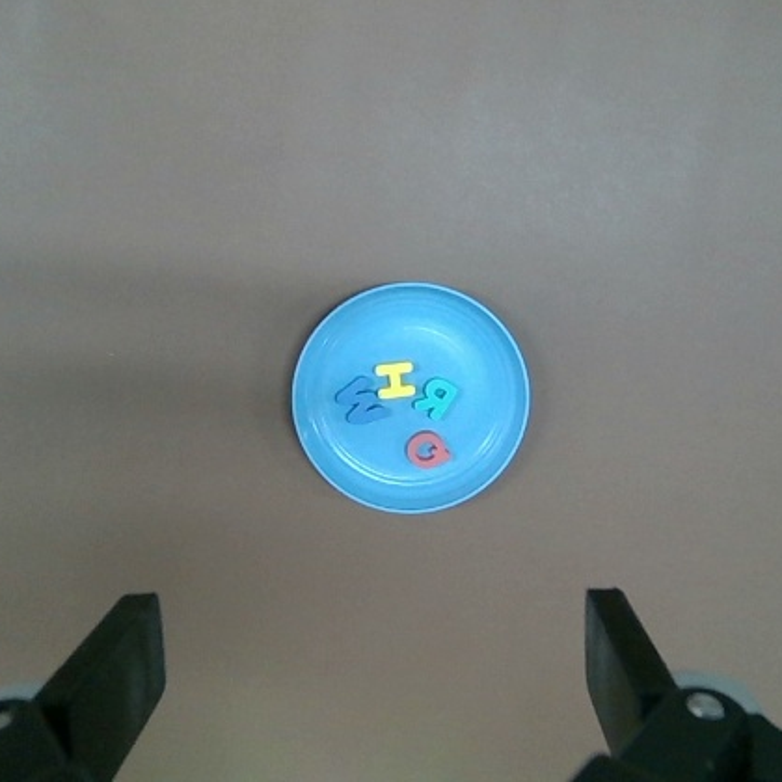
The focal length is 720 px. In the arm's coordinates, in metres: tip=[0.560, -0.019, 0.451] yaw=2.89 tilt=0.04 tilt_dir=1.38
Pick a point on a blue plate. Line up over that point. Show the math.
Blue plate: at (412, 386)
Going straight down, the gripper lands at: (403, 326)
Offset right in the picture ≈ 0.007 m
Offset up in the picture ≈ -0.050 m
Picture right, in the arm's axes = (cos(yaw), sin(yaw)) = (cos(2.89), sin(2.89)) = (-0.969, 0.249)
Picture up, in the arm's axes = (-sin(yaw), cos(yaw)) = (-0.249, -0.969)
Move = offset right · picture right + offset up · picture up = 0.007 · (-0.969, 0.249) + (-0.050) · (-0.249, -0.969) = (0.006, 0.050) m
Goal = tip + move = (0.560, -0.019) + (0.006, 0.050) = (0.566, 0.031) m
Length of the move = √(0.006² + 0.050²) = 0.050 m
Lined up already (within 0.02 m)? 0.050 ≥ 0.02, so no
